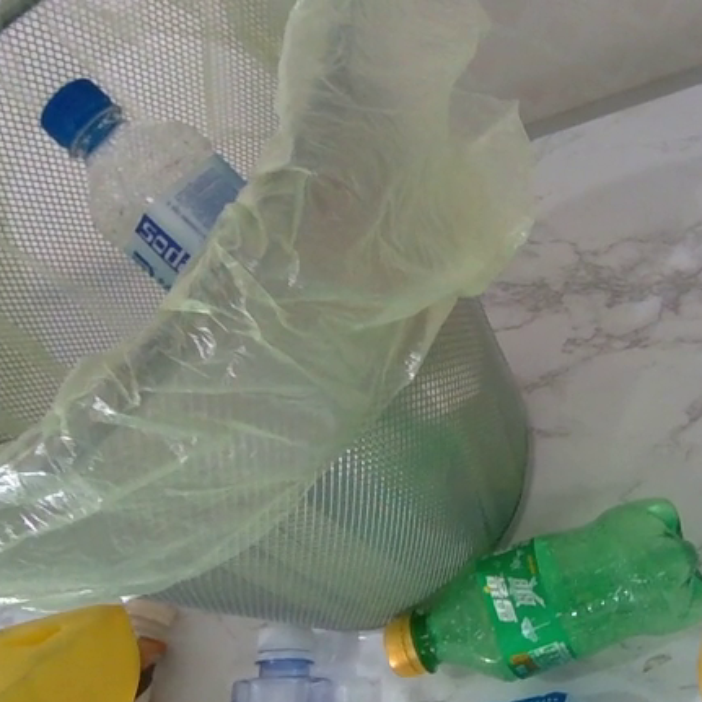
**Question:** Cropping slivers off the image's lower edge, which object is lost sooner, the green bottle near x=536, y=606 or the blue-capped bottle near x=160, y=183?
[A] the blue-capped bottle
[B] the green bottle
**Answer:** B

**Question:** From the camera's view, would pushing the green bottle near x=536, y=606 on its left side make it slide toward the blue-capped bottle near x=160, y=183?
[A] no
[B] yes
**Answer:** A

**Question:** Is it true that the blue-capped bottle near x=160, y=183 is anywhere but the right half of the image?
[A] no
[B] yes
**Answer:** B

